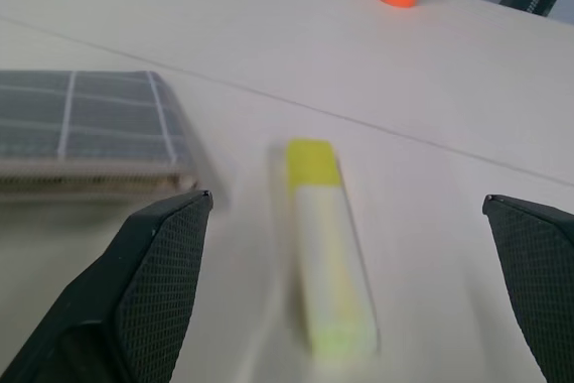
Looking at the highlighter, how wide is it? 2.9 centimeters.
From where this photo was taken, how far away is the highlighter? 17.8 centimeters.
